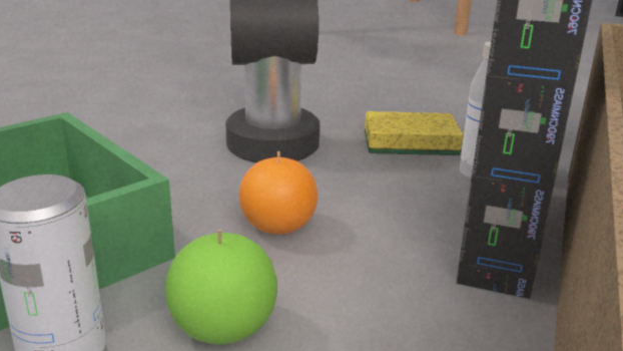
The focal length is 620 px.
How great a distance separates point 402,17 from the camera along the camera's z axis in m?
1.449

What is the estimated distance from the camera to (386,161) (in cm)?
71.6

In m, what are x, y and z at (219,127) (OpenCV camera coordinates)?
(-0.119, -0.062, 0.799)

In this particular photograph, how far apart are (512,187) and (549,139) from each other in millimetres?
44

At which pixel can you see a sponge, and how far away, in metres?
(413, 133), 0.724 metres

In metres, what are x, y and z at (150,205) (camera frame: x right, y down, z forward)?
(-0.128, 0.024, 0.492)

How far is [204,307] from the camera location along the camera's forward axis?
0.397m

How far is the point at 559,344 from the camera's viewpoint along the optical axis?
0.406 m

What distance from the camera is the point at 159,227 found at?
0.506 m

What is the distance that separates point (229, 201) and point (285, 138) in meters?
0.108

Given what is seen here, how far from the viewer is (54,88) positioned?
0.925 m

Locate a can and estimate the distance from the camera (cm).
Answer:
(49, 284), 34.5 cm

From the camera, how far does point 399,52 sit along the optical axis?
115.9 cm

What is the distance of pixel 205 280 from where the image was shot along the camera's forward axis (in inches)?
15.68

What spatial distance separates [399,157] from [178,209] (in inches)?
10.56
